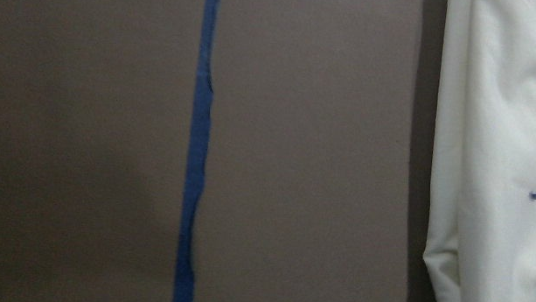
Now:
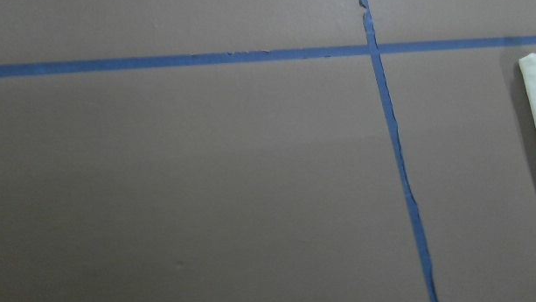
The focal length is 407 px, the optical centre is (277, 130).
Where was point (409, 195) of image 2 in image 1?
[205, 77]
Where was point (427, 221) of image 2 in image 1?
[220, 125]
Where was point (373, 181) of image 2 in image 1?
[149, 35]
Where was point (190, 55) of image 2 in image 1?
out of view
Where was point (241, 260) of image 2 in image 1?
out of view
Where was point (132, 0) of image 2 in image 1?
out of view
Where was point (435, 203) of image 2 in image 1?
[246, 103]
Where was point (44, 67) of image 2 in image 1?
out of view
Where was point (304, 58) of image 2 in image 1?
out of view
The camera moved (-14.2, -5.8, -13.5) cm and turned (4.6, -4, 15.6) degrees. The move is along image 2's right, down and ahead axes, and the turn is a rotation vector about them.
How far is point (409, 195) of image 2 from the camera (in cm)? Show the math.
Same point in image 1: (205, 77)
Lens distortion: small
Corrected for the turn = (205, 77) rotated by (-4.6, 4, -15.6) degrees = (227, 127)
Parallax in x = 227 - 409 = -182 px
Pixels from centre = 227 - 277 = -50 px
Depth = (focal length * move right - pixels from centre * move ahead) / parallax = (407 * (-14.2) - (-50) * (-13.5)) / (-182) = (-5779.4 - 675) / (-182) = -6454.4 / (-182) = 35.5 cm
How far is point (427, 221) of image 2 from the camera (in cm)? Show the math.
Same point in image 1: (220, 125)
Lens distortion: small
Corrected for the turn = (220, 125) rotated by (-4.6, 4, -15.6) degrees = (253, 169)
Parallax in x = 253 - 427 = -174 px
Pixels from centre = 253 - 277 = -24 px
Depth = (focal length * move right - pixels from centre * move ahead) / parallax = (407 * (-14.2) - (-24) * (-13.5)) / (-174) = (-5779.4 - 324) / (-174) = -6103.4 / (-174) = 35.1 cm
